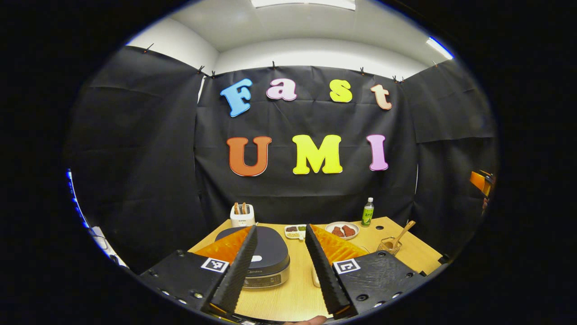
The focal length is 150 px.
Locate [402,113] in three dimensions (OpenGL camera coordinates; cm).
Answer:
(96.2, 46.8, -83.7)

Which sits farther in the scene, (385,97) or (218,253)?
(385,97)

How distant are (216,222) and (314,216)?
0.732 metres

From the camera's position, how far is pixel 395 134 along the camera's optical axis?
860mm

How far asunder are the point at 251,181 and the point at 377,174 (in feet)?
2.890

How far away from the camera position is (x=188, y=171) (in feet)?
2.701

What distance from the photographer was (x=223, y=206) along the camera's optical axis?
3.029 ft

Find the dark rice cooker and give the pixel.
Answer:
(266, 257)

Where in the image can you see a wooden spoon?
[403,231]

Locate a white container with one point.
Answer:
(315,276)

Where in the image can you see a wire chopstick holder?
(390, 245)

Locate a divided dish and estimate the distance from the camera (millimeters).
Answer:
(295,231), 706 millimeters

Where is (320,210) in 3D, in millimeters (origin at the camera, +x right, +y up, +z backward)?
(224, -360, -896)

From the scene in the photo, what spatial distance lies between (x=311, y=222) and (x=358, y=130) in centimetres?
80.3

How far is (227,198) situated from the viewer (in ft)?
2.977

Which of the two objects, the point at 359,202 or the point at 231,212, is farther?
the point at 359,202

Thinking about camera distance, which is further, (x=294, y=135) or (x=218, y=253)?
(x=294, y=135)

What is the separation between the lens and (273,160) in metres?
0.933

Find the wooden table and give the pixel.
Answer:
(288, 298)

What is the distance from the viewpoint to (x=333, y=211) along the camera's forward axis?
0.889 m

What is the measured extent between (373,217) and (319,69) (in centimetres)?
138.9

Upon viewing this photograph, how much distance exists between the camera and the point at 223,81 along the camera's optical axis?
96.8 cm

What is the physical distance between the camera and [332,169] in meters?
0.916
